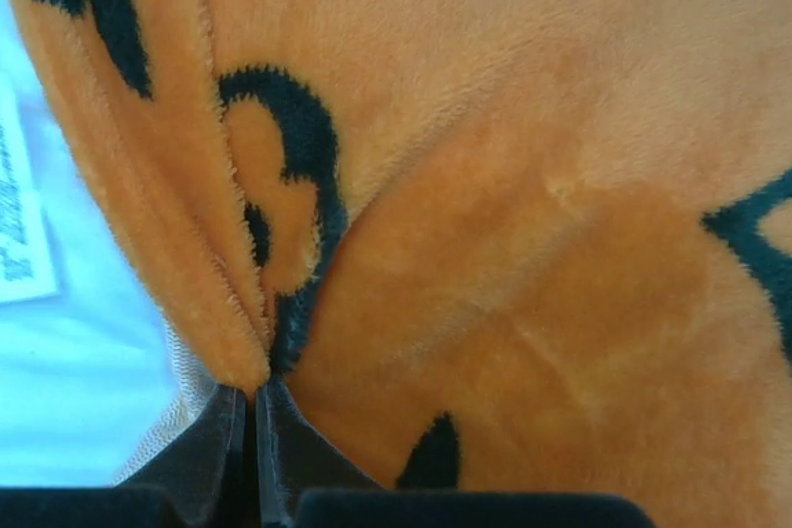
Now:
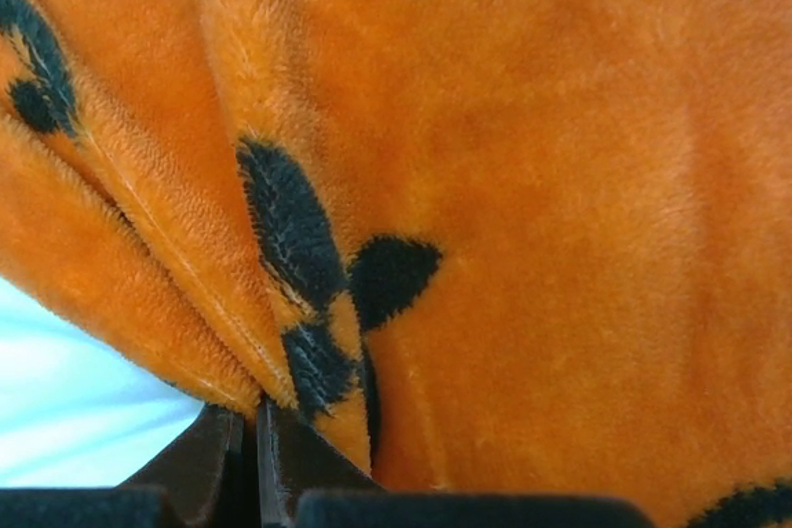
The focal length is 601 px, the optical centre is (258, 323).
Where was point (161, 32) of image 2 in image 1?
out of view
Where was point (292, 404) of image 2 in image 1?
on the gripper
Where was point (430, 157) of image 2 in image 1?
out of view
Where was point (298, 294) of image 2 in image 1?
moved
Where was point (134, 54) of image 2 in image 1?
out of view
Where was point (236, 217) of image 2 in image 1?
out of view
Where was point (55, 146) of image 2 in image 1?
out of view
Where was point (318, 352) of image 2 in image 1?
moved
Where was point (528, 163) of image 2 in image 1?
out of view
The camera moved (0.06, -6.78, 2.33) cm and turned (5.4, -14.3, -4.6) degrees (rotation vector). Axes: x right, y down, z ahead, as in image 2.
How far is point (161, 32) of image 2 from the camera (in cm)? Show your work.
Match in image 1: out of view, so can't triangulate
Depth by eye ≈ 12.3 cm
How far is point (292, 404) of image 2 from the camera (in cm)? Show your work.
Match in image 1: it moves with the camera, so can't triangulate
Depth by eye ≈ 11.7 cm
